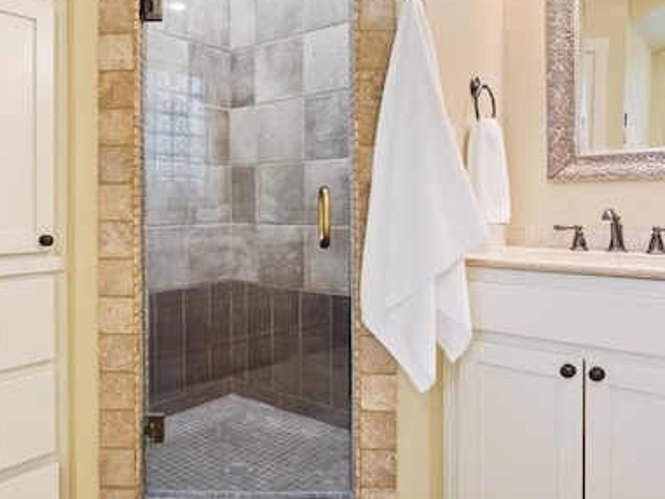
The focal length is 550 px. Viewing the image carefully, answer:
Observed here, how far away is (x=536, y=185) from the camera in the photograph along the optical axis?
2128 millimetres

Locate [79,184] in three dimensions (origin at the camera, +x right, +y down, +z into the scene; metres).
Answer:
(-0.73, -0.19, 1.51)

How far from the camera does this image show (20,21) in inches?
53.7

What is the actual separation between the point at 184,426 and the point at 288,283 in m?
0.75

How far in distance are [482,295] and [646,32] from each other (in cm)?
107

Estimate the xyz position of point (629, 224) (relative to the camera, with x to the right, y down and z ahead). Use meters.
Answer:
(0.95, -0.09, 1.98)

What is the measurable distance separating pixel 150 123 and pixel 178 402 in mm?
1148

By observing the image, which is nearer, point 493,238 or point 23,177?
point 23,177

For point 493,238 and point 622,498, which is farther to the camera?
point 493,238

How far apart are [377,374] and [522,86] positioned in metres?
1.20

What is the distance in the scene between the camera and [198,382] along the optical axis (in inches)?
93.9

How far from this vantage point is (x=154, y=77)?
7.17 feet

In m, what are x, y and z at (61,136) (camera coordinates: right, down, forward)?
(-0.78, -0.33, 1.49)

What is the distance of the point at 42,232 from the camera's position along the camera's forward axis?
1.45 meters

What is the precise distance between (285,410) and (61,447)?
3.40 feet

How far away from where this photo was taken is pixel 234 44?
2527 millimetres

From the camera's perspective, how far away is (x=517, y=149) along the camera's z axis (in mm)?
2153

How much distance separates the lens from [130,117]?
1.52 m

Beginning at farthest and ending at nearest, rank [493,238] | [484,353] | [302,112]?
[302,112] > [493,238] > [484,353]

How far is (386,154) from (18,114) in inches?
39.9

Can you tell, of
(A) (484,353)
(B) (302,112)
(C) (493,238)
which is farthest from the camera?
(B) (302,112)

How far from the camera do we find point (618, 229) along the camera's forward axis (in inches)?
76.6

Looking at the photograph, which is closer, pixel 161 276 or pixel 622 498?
pixel 622 498
